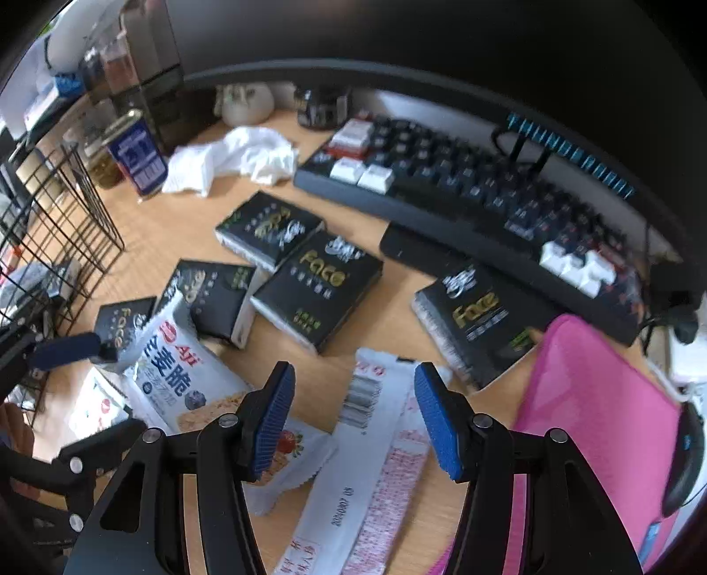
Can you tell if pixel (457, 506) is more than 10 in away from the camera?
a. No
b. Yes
a
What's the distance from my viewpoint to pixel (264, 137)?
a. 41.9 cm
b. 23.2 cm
b
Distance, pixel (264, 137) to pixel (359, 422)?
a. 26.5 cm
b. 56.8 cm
a
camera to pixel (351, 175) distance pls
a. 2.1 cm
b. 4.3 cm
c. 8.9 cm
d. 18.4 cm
d
